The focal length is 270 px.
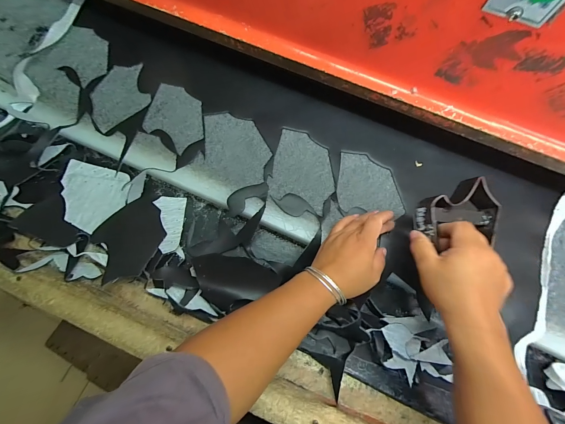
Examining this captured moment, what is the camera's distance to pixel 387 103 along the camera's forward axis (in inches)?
16.55

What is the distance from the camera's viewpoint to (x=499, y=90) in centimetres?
35.4

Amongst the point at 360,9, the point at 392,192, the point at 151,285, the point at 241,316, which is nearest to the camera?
the point at 241,316

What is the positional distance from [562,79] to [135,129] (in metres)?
0.589

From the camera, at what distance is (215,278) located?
414mm

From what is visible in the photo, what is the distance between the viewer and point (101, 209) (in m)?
0.428

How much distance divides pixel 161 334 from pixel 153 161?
10.24 inches

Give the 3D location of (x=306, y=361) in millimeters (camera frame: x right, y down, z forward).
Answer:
(34, 208, 375)

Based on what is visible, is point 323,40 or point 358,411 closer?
point 358,411

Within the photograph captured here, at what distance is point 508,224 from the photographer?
415 millimetres

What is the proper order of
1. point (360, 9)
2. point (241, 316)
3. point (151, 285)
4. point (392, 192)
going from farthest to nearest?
point (392, 192) > point (151, 285) > point (360, 9) > point (241, 316)

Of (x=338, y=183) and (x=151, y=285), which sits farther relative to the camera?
(x=338, y=183)

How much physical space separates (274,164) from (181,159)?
15.4 cm

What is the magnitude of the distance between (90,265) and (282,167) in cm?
32.3

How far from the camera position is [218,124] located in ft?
1.518

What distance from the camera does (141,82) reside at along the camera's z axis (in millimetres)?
483

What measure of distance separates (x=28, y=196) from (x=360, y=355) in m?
0.565

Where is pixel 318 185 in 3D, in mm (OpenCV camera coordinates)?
(58, -43, 435)

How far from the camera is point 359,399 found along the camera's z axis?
36.1cm

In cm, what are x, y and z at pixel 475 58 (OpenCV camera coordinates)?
(23.7, -18.9, 33.1)

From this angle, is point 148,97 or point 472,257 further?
point 148,97

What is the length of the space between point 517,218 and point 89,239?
0.657m

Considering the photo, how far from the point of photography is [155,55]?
493 millimetres
